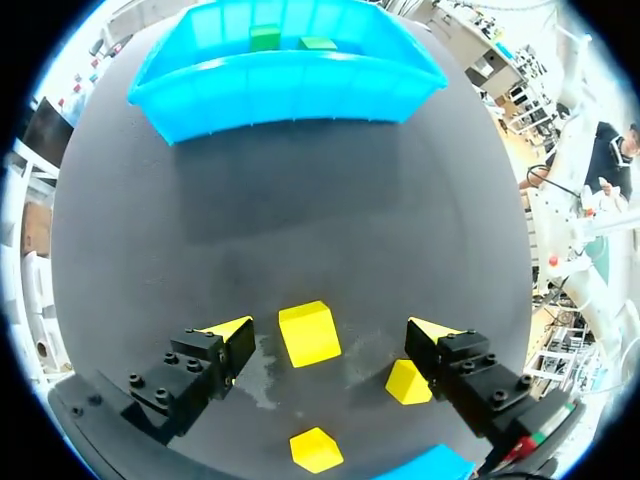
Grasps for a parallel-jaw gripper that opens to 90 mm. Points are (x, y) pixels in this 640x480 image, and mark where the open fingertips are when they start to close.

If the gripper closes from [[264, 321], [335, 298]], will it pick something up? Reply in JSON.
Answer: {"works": true}

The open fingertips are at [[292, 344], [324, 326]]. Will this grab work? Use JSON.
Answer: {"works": false, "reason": "too_narrow"}

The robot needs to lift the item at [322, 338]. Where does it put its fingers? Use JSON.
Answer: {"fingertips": [[268, 338], [342, 317]]}

